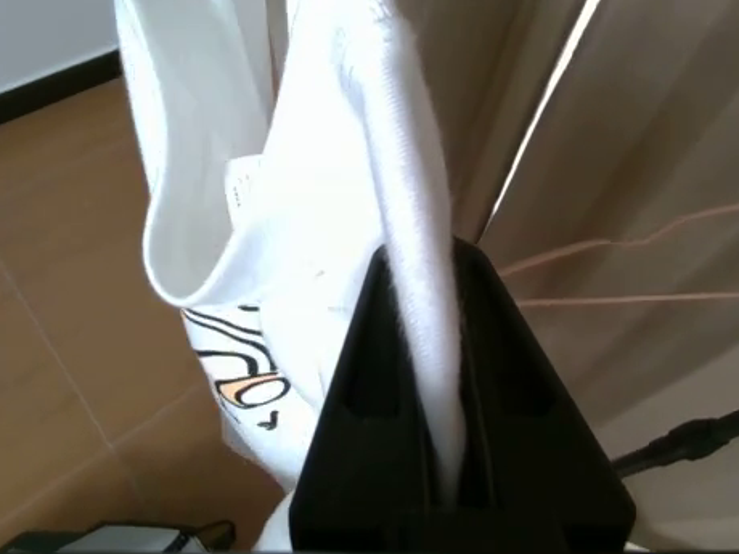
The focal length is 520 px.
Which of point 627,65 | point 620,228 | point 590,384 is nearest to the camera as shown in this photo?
point 627,65

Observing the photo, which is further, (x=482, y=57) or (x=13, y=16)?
(x=13, y=16)

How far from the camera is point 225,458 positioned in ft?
3.664

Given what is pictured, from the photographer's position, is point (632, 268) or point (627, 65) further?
point (632, 268)

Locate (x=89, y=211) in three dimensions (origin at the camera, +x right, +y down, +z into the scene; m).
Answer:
(-0.715, -0.169, 1.338)

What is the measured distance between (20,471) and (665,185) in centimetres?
124.5

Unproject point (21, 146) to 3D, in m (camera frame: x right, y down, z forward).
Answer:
(-0.928, -0.348, 1.398)

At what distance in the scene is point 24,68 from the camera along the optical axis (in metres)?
1.349

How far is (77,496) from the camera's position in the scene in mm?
1033

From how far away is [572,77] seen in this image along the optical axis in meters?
0.626

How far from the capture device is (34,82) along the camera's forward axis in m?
1.363

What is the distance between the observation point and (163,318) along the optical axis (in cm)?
123.6

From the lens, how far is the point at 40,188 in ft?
4.417

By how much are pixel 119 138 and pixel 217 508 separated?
102.5 centimetres

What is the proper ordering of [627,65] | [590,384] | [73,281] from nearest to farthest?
[627,65] → [590,384] → [73,281]

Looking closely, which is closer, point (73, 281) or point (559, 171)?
point (559, 171)

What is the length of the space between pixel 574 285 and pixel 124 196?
113.6 centimetres

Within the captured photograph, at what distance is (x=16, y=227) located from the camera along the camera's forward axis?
1.286 metres

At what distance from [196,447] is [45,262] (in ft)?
1.925

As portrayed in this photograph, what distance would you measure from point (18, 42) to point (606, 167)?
1414mm

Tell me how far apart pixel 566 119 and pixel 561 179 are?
0.100 meters

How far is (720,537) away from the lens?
841 mm

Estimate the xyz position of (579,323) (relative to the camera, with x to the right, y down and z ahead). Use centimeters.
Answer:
(37.1, 8.2, 89.9)
